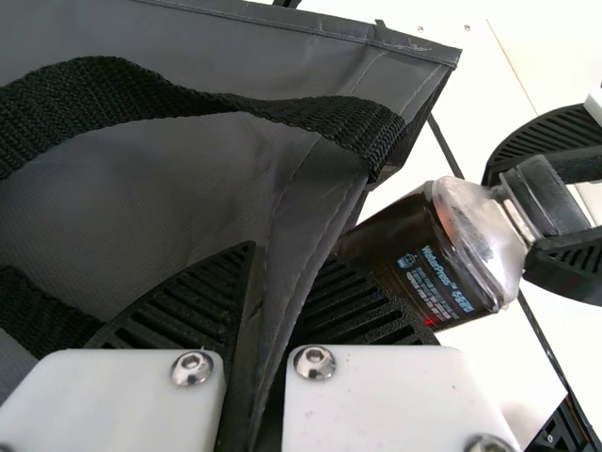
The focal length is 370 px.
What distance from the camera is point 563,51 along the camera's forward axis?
63.1 cm

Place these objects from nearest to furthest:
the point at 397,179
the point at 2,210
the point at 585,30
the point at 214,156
the point at 2,210
the point at 214,156
the point at 397,179
the point at 585,30

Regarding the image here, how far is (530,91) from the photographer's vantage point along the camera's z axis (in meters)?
0.687

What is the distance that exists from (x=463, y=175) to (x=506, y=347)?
0.240 meters

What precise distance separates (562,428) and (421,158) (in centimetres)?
39.6

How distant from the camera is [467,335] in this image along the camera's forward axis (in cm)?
44.5

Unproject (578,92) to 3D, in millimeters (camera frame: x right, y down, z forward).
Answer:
(481, -221, 631)

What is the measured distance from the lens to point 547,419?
1.524 feet

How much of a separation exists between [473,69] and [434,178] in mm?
274

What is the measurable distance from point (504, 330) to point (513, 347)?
2.4 centimetres

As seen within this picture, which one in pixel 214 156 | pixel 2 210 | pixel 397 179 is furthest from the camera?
pixel 397 179

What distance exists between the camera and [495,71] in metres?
0.667

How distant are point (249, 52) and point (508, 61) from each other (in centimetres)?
65.2

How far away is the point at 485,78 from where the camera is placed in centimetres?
64.3

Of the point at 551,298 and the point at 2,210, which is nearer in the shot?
the point at 2,210

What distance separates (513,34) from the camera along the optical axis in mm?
685

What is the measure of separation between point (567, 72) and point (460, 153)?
0.960 ft

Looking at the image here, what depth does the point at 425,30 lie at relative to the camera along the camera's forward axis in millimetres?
600

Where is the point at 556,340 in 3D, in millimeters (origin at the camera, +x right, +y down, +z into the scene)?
(365, 171, 519)

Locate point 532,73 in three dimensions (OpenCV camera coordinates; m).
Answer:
(0.432, -0.272, 0.676)

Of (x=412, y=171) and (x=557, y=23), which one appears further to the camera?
(x=557, y=23)

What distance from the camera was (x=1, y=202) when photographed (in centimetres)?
17.3

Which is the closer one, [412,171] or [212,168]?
[212,168]
